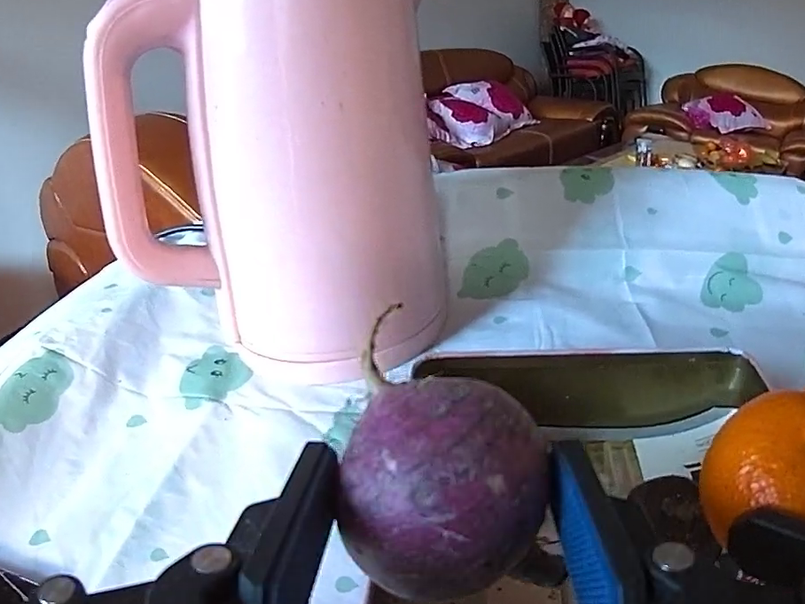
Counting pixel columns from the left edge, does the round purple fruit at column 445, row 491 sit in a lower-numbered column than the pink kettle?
No
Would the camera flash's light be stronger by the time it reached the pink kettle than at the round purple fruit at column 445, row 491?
No
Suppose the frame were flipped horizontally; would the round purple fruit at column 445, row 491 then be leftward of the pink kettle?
Yes
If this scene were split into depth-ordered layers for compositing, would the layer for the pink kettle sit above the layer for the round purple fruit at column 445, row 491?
No
